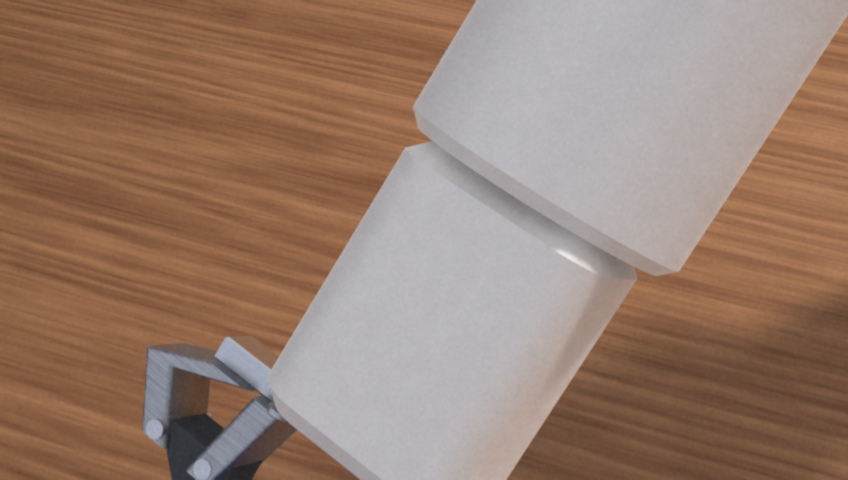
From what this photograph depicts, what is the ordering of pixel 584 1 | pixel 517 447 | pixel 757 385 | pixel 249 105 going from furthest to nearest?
pixel 249 105
pixel 757 385
pixel 517 447
pixel 584 1

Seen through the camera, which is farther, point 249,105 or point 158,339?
point 249,105

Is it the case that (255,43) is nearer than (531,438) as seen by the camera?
No

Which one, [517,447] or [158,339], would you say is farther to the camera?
[158,339]

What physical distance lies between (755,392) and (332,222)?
187mm

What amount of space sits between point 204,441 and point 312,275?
8.30 inches

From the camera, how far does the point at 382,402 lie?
21.6 cm

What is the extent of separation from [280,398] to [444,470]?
0.04 m

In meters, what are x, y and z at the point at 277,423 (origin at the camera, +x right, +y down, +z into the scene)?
(-0.032, 0.040, 0.247)

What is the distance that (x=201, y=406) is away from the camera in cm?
26.8

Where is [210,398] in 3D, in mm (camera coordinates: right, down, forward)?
(-80, 59, 422)

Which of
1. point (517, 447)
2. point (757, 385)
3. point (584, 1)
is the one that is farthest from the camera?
point (757, 385)

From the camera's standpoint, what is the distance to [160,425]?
25.4cm

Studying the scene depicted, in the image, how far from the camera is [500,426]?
8.50 inches

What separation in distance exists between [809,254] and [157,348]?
1.005 feet

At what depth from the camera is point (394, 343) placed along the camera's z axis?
216 millimetres

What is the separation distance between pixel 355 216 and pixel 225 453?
0.25 m

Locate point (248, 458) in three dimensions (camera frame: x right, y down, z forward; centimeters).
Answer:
(-4.0, 4.9, 25.4)

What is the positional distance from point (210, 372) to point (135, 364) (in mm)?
193

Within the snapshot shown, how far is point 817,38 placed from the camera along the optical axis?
211mm

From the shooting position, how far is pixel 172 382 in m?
0.26

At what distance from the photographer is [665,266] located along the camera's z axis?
0.22m

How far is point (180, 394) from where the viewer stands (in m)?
0.26
